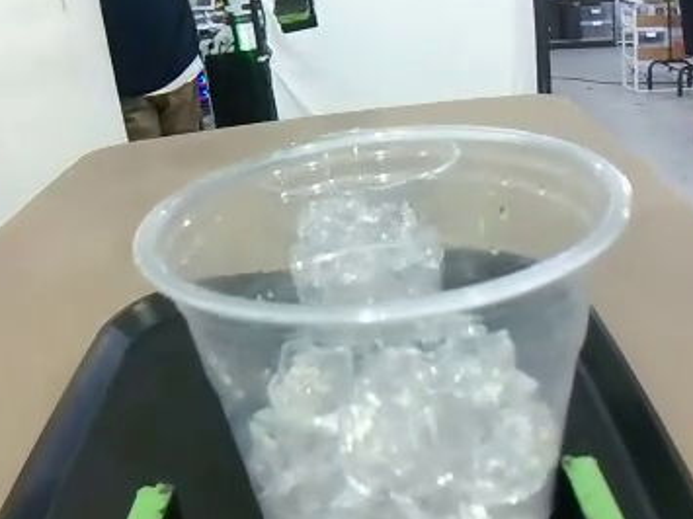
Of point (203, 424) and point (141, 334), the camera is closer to point (203, 424).
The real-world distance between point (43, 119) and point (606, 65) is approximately 429cm.
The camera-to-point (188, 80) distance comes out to 215cm.
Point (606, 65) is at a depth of 488cm.
